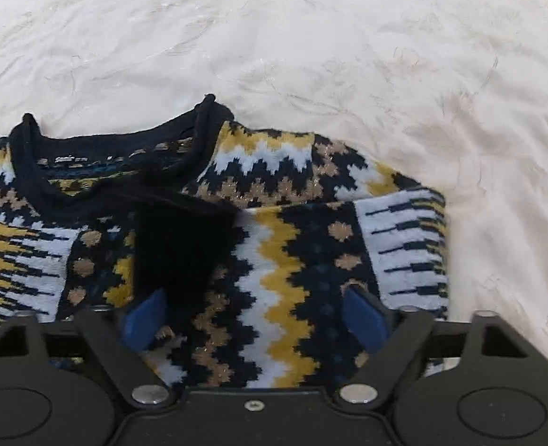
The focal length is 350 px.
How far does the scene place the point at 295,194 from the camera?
0.593 ft

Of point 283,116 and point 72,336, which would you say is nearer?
point 72,336

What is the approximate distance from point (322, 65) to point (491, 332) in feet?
0.746

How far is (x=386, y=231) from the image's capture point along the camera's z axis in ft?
0.560

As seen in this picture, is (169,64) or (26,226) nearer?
(26,226)

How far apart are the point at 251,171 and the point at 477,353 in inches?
5.81

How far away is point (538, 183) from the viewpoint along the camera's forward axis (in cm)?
18.5

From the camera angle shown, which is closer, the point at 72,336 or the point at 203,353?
the point at 72,336

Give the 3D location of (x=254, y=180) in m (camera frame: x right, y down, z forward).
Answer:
(-0.010, -0.023, 0.187)

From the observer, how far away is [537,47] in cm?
27.6

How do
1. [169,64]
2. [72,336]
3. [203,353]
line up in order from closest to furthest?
1. [72,336]
2. [203,353]
3. [169,64]

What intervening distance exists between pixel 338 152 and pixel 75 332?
6.31 inches

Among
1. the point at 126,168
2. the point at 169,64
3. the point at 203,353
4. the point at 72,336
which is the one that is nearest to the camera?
the point at 72,336

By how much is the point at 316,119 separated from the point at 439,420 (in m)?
0.197

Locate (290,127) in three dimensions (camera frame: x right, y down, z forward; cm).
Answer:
(1.1, -6.0, 21.5)

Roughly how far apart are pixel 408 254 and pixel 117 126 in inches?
8.24

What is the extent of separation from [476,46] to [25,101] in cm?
43.8

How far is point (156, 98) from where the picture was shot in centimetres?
24.0

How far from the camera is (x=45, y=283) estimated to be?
0.530 ft

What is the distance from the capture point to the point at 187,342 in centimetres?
14.6

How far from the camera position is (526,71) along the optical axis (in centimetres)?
24.9

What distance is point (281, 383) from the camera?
136 millimetres

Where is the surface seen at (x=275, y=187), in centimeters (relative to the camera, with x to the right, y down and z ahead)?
(0.1, -1.8, 18.4)
